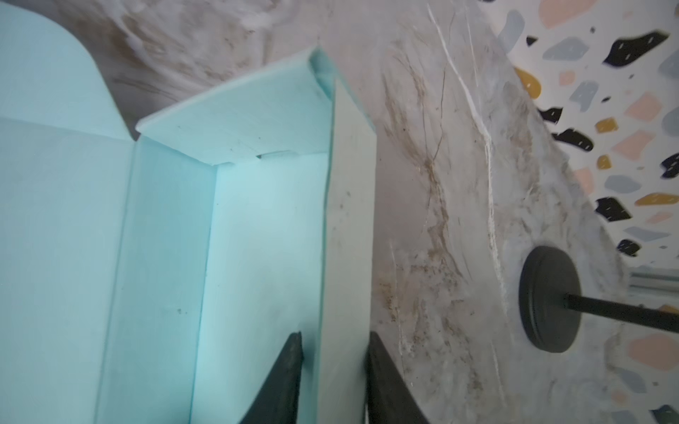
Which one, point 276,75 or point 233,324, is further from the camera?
point 233,324

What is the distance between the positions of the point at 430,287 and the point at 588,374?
32.4 cm

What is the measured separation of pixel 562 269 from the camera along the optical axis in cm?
28.3

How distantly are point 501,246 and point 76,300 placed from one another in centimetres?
33.7

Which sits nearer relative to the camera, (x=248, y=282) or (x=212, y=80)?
(x=248, y=282)

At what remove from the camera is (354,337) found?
0.077 meters

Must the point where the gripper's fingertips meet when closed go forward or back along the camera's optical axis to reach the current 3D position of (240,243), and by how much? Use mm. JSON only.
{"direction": "forward", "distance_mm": 30}

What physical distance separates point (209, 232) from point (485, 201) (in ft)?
0.858

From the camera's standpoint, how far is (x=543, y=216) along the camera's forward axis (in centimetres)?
30.6

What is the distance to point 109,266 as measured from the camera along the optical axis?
110 millimetres

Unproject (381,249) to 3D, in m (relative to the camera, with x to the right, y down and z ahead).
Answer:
(0.038, 0.030, 0.192)

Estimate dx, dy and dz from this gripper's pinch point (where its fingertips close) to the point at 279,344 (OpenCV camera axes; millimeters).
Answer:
(-22, 4, 9)

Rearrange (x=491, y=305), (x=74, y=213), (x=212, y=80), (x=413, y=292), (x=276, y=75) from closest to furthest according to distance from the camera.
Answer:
(x=276, y=75) → (x=74, y=213) → (x=212, y=80) → (x=413, y=292) → (x=491, y=305)

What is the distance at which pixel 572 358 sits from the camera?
313mm

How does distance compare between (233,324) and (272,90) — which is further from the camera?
(233,324)

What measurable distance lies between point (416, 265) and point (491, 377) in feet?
0.480

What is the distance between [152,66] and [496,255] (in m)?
0.325

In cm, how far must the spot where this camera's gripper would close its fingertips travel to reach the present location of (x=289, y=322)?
2.0

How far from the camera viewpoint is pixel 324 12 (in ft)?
0.605

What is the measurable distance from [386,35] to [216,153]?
180 millimetres

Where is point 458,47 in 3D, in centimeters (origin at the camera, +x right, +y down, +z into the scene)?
(13.2, -16.1, 25.4)

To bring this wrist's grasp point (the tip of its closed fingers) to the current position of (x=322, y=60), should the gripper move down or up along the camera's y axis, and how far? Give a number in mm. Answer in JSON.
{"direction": "up", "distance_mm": 90}

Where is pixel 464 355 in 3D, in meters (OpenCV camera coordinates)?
(0.123, 0.129, 0.224)

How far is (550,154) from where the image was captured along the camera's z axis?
1.063 ft

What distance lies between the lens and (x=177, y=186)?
0.125 meters

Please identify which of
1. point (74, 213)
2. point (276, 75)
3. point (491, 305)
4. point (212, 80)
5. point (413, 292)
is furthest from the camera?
point (491, 305)

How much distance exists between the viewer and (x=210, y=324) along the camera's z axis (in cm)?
12.5
